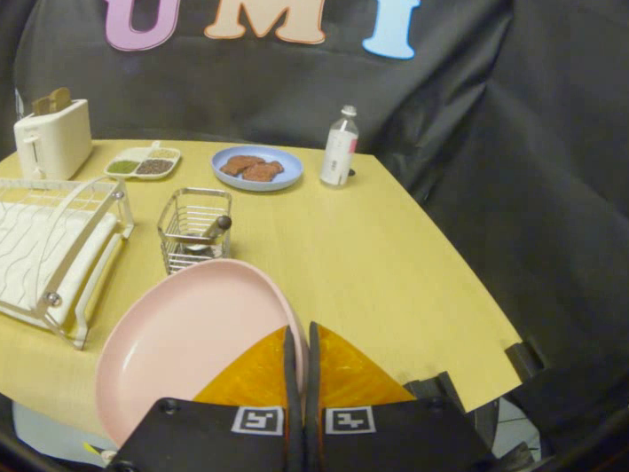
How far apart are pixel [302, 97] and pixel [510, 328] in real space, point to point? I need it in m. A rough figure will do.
0.84 m
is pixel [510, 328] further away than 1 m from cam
no
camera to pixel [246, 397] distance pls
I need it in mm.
79 mm
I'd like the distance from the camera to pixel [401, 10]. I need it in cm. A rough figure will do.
58 cm
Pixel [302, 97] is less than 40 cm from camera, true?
no
